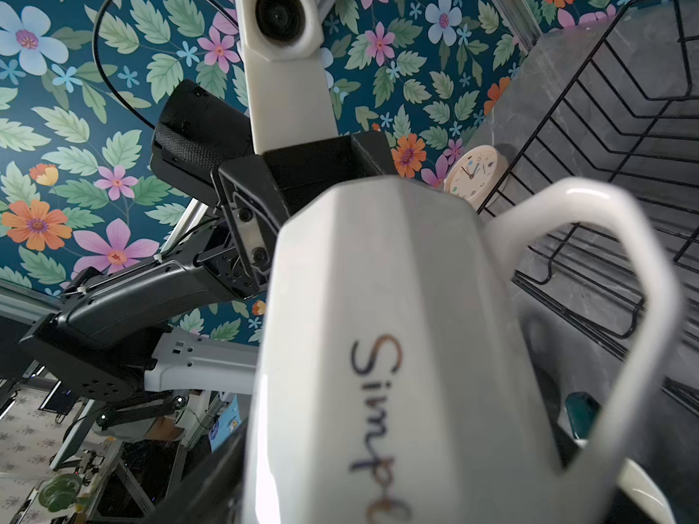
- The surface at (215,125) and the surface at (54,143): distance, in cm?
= 54.2
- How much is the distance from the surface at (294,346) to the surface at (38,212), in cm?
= 77.4
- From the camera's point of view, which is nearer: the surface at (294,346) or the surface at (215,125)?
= surface at (294,346)
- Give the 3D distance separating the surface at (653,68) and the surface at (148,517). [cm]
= 62.9
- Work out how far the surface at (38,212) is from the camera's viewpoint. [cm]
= 62.8
